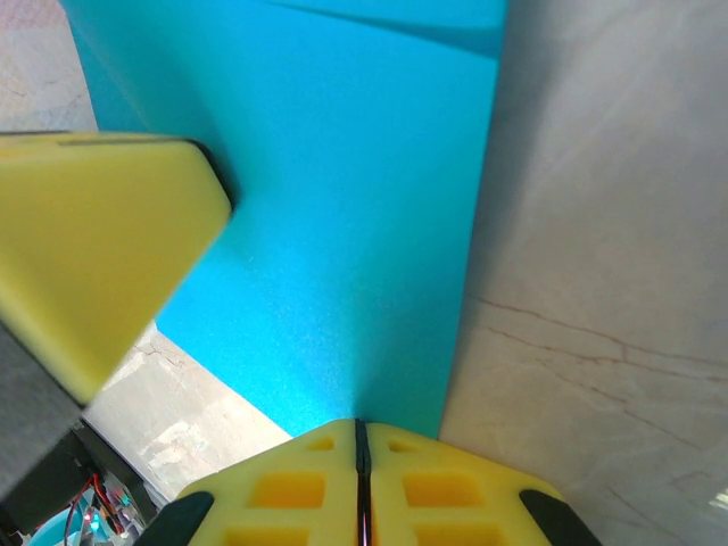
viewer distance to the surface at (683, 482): 2.1 inches
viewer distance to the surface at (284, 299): 3.5 inches
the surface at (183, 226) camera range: 2.9 inches
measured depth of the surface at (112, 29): 3.3 inches
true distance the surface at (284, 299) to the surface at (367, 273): 1.0 inches
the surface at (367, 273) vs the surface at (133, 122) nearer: the surface at (367, 273)
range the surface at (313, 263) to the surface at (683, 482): 2.3 inches
